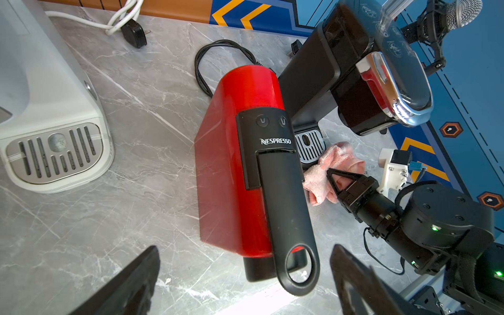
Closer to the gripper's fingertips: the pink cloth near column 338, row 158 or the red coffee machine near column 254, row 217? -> the red coffee machine
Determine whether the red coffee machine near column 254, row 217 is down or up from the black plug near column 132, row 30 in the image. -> down
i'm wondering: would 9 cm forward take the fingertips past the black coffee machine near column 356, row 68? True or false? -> false
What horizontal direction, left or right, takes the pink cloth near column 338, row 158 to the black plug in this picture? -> left
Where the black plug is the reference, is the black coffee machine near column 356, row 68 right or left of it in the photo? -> right
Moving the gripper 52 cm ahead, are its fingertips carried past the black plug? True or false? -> true
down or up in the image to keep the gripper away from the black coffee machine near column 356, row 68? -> down
